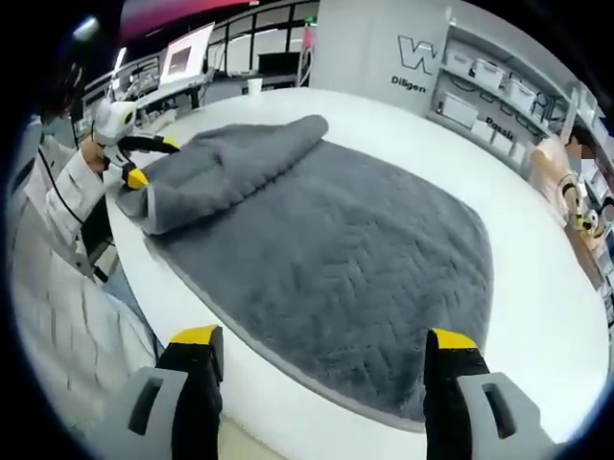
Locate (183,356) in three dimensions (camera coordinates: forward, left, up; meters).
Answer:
(0.062, 0.058, -0.052)

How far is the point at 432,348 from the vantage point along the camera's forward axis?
8.3 centimetres

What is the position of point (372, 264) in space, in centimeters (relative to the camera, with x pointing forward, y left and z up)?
(17.8, -4.9, -2.5)

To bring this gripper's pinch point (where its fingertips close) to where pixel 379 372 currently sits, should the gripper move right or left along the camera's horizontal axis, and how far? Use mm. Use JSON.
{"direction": "right", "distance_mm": 32}

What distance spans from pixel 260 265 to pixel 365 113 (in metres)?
0.659

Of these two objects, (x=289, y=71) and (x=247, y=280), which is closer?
(x=247, y=280)

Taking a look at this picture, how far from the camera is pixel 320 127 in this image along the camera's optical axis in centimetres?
34.9

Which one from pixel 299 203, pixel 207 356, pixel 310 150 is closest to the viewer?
pixel 207 356

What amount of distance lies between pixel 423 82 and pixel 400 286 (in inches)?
109.14

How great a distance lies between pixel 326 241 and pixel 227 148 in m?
0.229

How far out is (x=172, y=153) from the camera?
0.993ft

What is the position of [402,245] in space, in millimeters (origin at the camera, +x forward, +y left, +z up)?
(197, -87, -9)

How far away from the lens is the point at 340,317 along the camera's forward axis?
143 mm

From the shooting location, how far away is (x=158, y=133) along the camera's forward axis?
41.5cm

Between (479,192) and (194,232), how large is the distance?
51.1 cm

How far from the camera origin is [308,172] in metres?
0.272

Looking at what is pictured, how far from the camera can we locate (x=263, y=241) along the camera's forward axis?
18.5 cm

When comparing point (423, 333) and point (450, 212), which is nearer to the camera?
point (423, 333)

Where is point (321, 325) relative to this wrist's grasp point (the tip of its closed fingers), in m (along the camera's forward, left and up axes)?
(0.010, 0.009, -0.009)

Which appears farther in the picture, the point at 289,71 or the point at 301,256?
the point at 289,71

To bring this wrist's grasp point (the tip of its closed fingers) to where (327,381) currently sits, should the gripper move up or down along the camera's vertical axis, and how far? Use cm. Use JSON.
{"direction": "down", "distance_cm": 4.1}

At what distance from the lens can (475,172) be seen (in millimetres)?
411

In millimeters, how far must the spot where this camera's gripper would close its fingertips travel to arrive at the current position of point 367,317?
32

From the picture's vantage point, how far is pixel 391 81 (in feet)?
6.293

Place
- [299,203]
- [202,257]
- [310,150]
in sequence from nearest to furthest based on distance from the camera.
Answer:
[202,257] < [299,203] < [310,150]

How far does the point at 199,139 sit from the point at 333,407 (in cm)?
48.1
